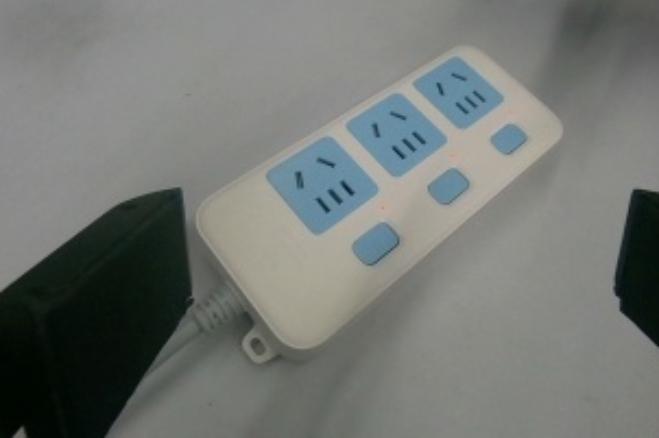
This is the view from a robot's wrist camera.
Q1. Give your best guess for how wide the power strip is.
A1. About 6.8 cm across.

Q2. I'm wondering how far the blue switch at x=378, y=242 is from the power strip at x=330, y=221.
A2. Straight line: 2.0 cm.

